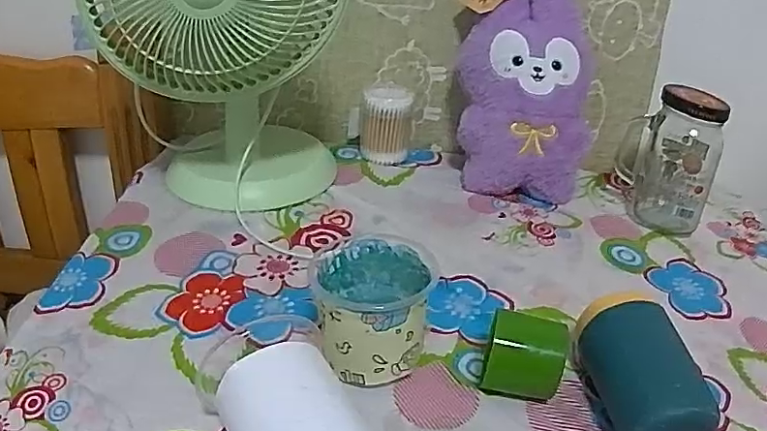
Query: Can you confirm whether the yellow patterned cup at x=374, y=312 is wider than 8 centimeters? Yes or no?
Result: no
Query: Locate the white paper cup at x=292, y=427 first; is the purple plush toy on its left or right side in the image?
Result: right
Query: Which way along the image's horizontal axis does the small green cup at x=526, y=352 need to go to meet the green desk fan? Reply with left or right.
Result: left
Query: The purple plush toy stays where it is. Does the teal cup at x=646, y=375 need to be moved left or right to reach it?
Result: left
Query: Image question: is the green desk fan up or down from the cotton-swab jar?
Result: up
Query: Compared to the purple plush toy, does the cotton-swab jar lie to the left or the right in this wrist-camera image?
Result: left
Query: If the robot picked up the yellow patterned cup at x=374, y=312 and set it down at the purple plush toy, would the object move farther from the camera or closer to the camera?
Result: farther
